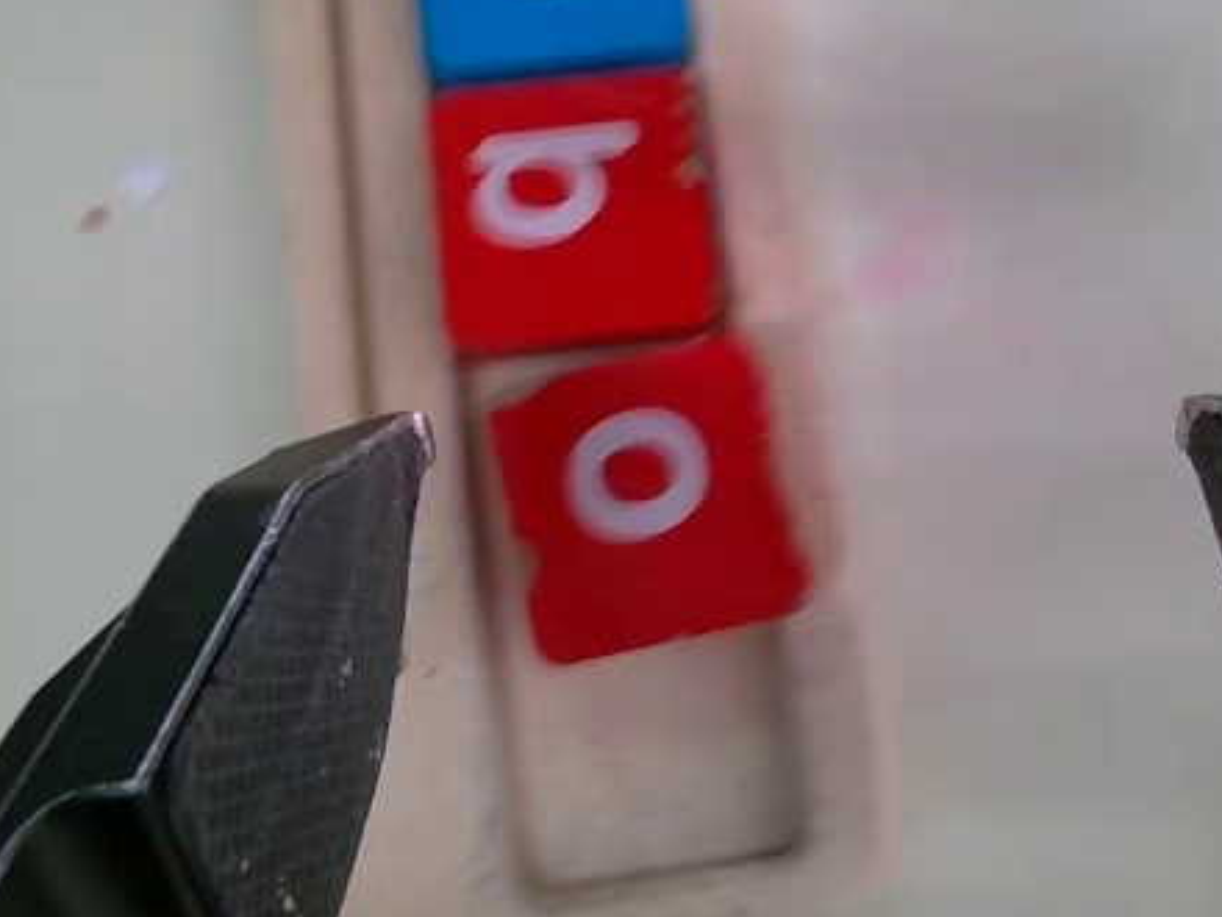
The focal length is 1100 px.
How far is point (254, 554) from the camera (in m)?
0.067
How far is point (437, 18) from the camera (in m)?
0.125
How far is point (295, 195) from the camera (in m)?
0.124
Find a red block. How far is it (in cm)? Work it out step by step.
Pixel: (634, 462)
Edge pixels: (615, 363), (678, 636)
Size in the image = sqrt((678 - 615)**2 + (636 - 363)**2) = 280 px
Physical size ~ 2.9 cm
Depth = focal length * physical size / size in the image = 1100 * 2.9 / 280 = 11.4 cm
